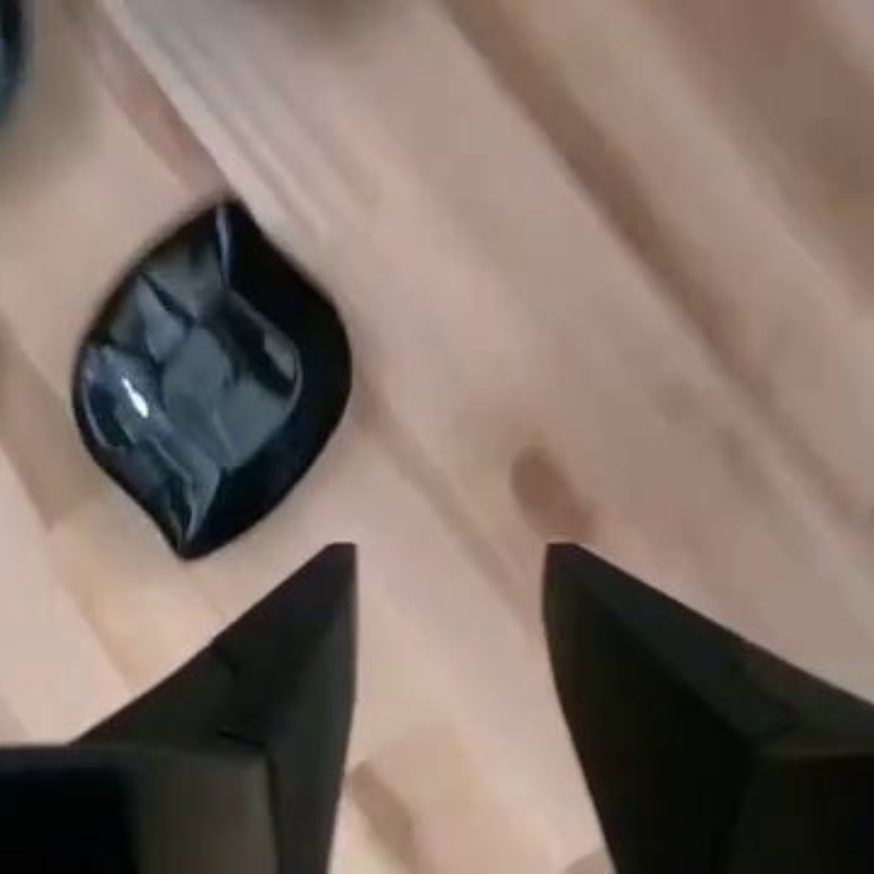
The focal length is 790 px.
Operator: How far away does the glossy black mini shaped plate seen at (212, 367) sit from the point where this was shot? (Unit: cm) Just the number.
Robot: 23.9
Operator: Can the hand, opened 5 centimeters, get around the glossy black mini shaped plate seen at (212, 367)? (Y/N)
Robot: N
